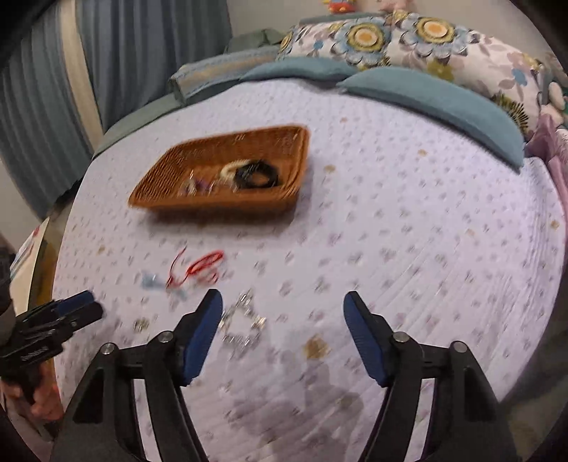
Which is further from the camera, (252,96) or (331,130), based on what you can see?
(252,96)

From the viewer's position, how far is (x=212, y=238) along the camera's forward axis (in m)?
0.29

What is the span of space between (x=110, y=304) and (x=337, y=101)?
75.1 cm

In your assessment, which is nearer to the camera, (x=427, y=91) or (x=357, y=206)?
(x=357, y=206)

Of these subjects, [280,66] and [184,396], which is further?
[280,66]

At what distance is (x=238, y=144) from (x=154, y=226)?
21.0cm

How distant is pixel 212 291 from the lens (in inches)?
4.40

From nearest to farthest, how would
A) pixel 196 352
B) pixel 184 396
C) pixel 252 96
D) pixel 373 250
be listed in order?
pixel 196 352 < pixel 184 396 < pixel 373 250 < pixel 252 96

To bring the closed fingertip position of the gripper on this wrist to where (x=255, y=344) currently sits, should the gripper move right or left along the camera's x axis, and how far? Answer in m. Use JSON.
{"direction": "left", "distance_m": 0.027}

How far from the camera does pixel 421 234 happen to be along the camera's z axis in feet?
0.76

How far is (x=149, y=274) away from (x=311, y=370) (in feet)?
0.77

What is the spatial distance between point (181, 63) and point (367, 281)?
2539mm

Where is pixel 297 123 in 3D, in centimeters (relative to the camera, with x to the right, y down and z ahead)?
(3.9, -30.2, 52.4)

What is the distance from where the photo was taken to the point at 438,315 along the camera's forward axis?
0.546 ft

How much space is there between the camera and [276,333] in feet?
0.61

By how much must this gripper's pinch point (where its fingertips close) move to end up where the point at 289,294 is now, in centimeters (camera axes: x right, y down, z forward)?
(0.5, 2.1, 8.5)

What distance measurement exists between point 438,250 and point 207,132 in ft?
2.04

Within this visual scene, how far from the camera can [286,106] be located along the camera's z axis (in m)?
0.61

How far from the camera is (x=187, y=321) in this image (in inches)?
3.34

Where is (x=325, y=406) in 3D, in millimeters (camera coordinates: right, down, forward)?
(34, 137, 135)

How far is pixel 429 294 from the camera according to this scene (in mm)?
183

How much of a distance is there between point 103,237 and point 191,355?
0.41m

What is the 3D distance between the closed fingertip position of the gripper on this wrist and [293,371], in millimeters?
84

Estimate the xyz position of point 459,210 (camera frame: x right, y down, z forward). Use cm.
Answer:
(27.9, -4.2, 26.0)

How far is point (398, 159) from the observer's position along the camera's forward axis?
361 mm

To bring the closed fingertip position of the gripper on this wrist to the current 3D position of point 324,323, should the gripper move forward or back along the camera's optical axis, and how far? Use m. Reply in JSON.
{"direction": "forward", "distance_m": 0.057}

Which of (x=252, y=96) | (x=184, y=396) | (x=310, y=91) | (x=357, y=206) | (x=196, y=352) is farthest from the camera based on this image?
(x=252, y=96)
